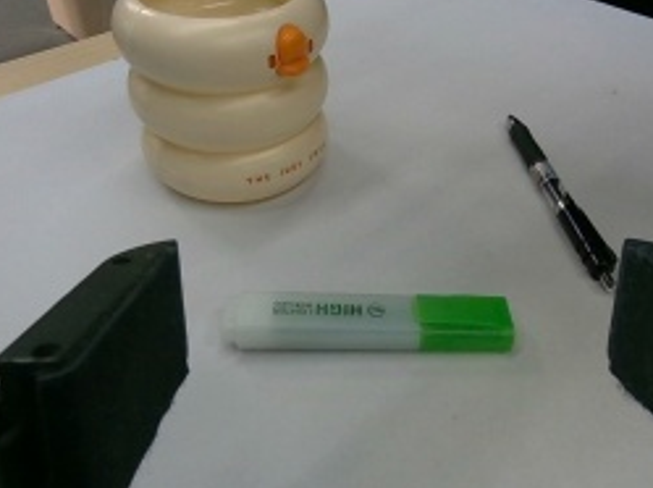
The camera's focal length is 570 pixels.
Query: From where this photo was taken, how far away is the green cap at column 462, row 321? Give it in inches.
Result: 9.2 inches.
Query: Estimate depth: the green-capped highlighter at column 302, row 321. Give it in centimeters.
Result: 23.2 centimeters.
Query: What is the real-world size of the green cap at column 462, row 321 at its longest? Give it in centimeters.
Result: 4.0 centimeters.
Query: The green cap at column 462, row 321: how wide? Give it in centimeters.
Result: 2.2 centimeters.
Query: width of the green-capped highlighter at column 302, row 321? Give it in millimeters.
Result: 23 millimeters.
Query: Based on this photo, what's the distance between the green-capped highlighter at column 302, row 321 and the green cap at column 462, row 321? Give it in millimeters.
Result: 66 millimeters.
